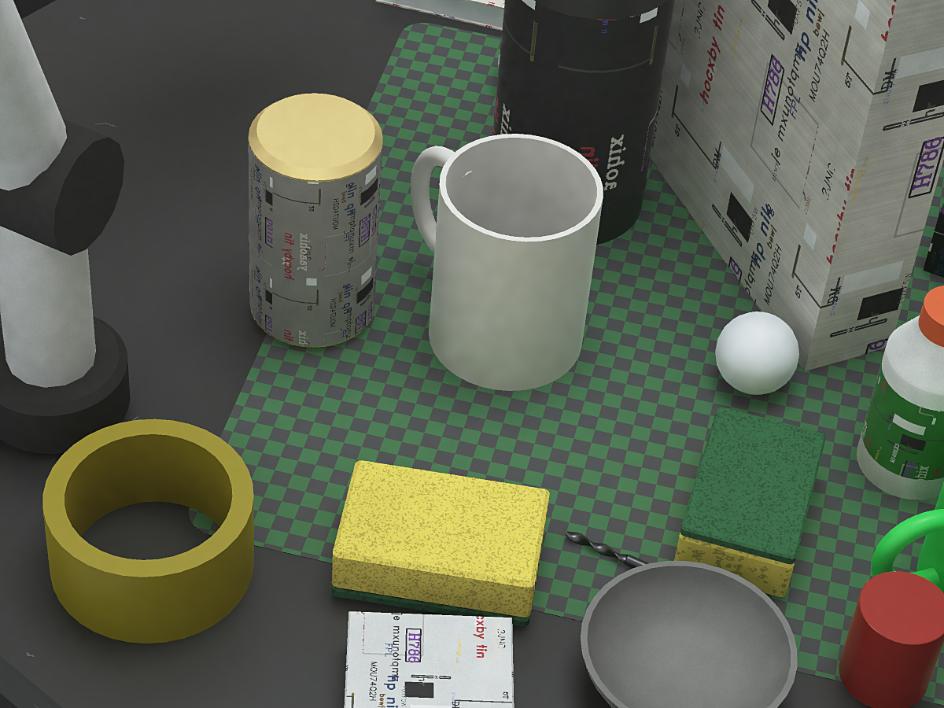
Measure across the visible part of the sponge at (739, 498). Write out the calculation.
Actual size ≈ 5.5 cm
Endpoints: (693, 487), (805, 516)
Size in pixels = √((805 - 693)² + (516 - 487)²) = 116 px
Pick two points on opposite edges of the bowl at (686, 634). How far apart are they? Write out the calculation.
Actual size ≈ 9.7 cm
Endpoints: (580, 634), (792, 634)
Size in pixels = 792 - 580 = 212 px
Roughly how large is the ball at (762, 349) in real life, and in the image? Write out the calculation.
Actual size ≈ 4.2 cm
Endpoints: (720, 371), (794, 334)
Size in pixels = √((794 - 720)² + (371 - 334)²) = 83 px
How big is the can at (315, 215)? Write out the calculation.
Actual size ≈ 13.3 cm
Endpoints: (315, 94), (315, 347)
Size in pixels = 347 - 94 = 253 px
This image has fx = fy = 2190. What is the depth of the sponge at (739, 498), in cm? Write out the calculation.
Depth = focal length · actual size / size in pixels = 2190 · 5.5 / 116 = 103.8 cm
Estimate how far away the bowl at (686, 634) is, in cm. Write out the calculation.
Depth = focal length · actual size / size in pixels = 2190 · 9.7 / 212 = 100.2 cm
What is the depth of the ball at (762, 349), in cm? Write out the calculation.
Depth = focal length · actual size / size in pixels = 2190 · 4.2 / 83 = 110.8 cm
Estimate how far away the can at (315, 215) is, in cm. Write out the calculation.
Depth = focal length · actual size / size in pixels = 2190 · 13.3 / 253 = 115.1 cm
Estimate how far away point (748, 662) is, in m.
1.005
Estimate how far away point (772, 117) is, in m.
1.115
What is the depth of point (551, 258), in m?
1.065
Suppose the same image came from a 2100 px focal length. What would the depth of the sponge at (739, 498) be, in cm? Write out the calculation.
Depth = focal length · actual size / size in pixels = 2100 · 5.5 / 116 = 99.6 cm
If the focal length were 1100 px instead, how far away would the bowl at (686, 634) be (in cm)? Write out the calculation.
Depth = focal length · actual size / size in pixels = 1100 · 9.7 / 212 = 50.3 cm
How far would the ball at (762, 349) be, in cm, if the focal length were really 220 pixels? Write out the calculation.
Depth = focal length · actual size / size in pixels = 220 · 4.2 / 83 = 11.1 cm
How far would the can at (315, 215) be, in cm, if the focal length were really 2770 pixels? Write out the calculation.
Depth = focal length · actual size / size in pixels = 2770 · 13.3 / 253 = 145.6 cm
